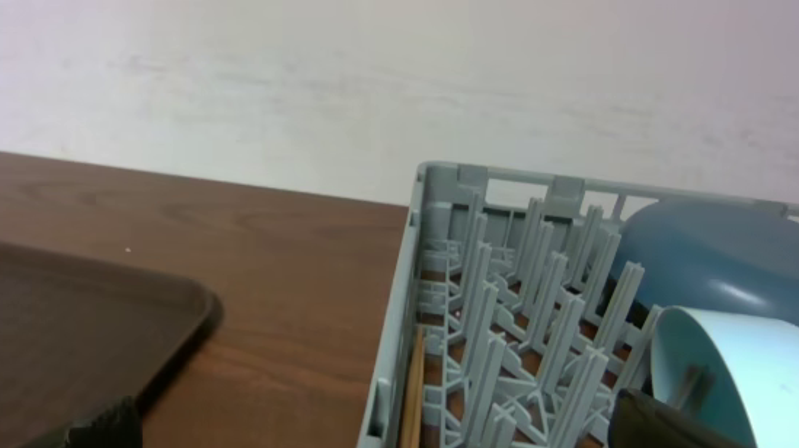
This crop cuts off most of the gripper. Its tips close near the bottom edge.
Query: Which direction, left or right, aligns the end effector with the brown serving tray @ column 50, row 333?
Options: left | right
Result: left
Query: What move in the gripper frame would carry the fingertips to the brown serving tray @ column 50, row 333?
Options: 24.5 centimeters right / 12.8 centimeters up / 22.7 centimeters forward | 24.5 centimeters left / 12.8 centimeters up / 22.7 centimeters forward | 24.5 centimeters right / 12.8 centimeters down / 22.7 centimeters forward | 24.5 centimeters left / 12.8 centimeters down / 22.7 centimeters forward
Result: 24.5 centimeters left / 12.8 centimeters down / 22.7 centimeters forward
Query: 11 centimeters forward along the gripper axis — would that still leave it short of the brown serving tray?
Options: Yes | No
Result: Yes
